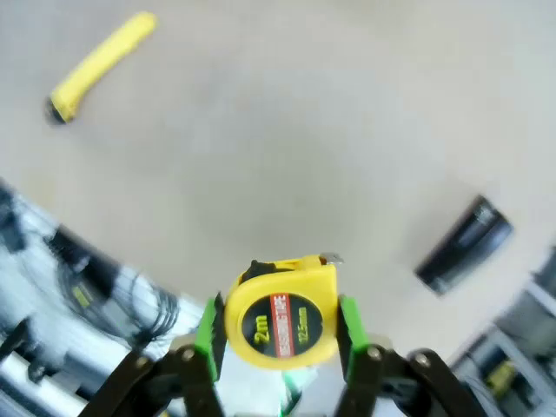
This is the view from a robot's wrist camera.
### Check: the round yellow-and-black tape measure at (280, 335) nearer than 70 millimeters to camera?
no

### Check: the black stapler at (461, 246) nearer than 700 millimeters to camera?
yes

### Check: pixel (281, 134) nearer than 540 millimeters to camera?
yes

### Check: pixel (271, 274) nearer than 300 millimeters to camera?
yes

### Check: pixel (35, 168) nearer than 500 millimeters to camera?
yes

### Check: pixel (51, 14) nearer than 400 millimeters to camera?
yes

